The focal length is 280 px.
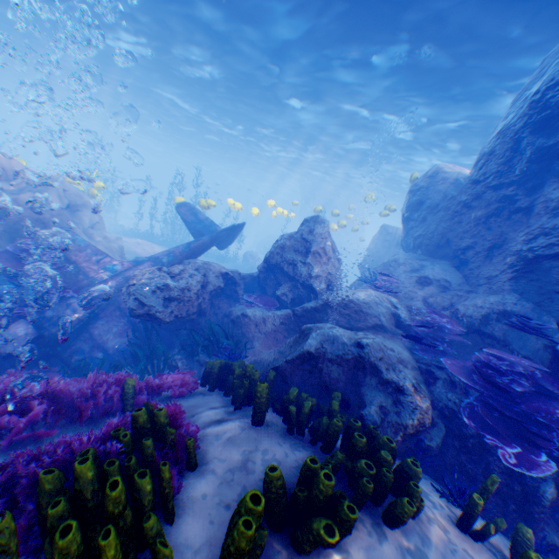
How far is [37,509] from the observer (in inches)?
80.4

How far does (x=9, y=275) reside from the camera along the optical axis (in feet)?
25.2

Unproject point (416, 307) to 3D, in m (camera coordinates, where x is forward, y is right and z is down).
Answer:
(8.29, 4.05, 0.84)

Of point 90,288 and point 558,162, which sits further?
point 90,288

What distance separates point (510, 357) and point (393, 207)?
12.4 metres

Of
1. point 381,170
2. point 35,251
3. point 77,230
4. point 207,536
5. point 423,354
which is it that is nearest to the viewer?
point 207,536

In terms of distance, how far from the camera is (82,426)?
407 cm

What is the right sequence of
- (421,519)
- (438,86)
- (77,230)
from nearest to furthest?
(421,519)
(77,230)
(438,86)

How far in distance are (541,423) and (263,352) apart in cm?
481

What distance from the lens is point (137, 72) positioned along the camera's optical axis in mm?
20484

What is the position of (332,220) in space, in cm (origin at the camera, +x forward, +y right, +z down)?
(4106, 776, -866)

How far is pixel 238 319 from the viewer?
842 cm

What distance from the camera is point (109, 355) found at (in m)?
7.91

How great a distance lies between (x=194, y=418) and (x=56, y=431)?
178cm

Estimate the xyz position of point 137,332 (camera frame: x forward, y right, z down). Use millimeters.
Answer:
(8492, -4312, 1606)

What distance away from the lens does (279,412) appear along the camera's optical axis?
14.4 ft

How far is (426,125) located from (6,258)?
67.9 feet

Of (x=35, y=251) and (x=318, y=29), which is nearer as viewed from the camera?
(x=35, y=251)

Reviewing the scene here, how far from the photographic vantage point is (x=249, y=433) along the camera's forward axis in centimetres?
371

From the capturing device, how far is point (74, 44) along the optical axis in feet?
61.3

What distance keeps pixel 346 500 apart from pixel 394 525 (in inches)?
25.1

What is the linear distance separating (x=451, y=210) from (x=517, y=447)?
7694mm

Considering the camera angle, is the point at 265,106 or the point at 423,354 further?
the point at 265,106
